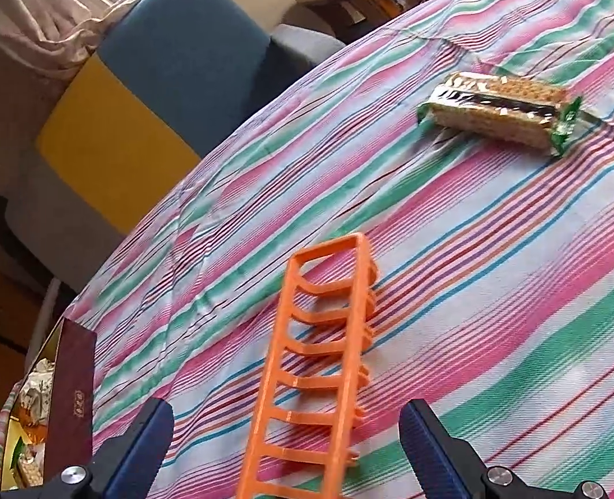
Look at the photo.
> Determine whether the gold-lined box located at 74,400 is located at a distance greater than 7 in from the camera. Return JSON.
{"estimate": true}
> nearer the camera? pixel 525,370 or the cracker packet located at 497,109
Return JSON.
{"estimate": "pixel 525,370"}
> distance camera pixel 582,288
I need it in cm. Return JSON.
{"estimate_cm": 11.1}
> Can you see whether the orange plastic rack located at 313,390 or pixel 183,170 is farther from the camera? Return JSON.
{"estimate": "pixel 183,170"}
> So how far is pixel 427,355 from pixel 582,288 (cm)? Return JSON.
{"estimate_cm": 7.4}
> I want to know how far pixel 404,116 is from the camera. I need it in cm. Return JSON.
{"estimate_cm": 25.4}
